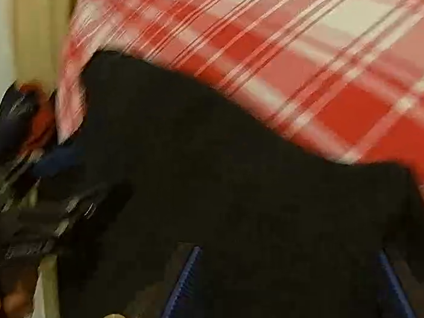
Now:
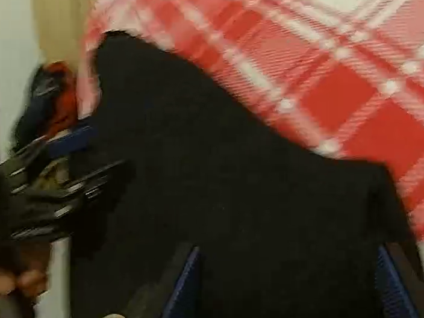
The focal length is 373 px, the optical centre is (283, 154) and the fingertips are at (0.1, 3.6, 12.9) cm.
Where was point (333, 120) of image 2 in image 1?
[351, 134]
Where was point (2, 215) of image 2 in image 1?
out of view
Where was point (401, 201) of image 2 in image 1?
out of view
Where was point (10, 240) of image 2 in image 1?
[0, 259]
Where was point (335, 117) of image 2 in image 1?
[353, 132]
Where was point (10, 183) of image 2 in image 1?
out of view
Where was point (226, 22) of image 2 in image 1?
[225, 43]
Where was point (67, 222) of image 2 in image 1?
[63, 239]
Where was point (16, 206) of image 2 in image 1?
[7, 225]
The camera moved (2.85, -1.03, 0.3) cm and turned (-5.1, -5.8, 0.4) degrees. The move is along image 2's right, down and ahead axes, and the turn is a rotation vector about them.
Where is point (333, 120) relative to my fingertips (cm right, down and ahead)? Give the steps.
Match in image 1: (351, 134)
Lens distortion: small
Without the rotation = (351, 134) rotated by (5.1, 5.8, -0.4) degrees = (391, 99)
Parallax in x = 391 - 333 = 58 px
Pixels from centre = 391 - 283 = 108 px
Depth = (focal length × move right - pixels from centre × move ahead) / parallax = (373 × 2.85 - 108 × 0.3) / 58 = (1063.05 - 32.4) / 58 = 1030.65 / 58 = 17.8 cm
Right of the camera = (x - centre x) × depth / focal length = (333 - 283) × 17.8 / 373 = 2.4 cm
Down from the camera = (y - centre y) × depth / focal length = (120 - 154) × 17.8 / 373 = -1.6 cm
From the fingertips = (right, down, depth) - fingertips = (2.4, -1.6, 17.8) - (0.1, 3.6, 12.9) = (2.3, -5.2, 4.9) cm
Between the fingers? no
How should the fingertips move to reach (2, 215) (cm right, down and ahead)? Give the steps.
Match in image 1: out of view, so can't triangulate
Depth by eye ≈ 20.3 cm
Right of the camera ≈ -19.7 cm
Down from the camera ≈ 4.2 cm
From the fingertips = (right, down, depth) - fingertips = (-19.7, 4.2, 20.3) - (0.1, 3.6, 12.9) = (-19.8, 0.6, 7.4) cm
Between the fingers? no
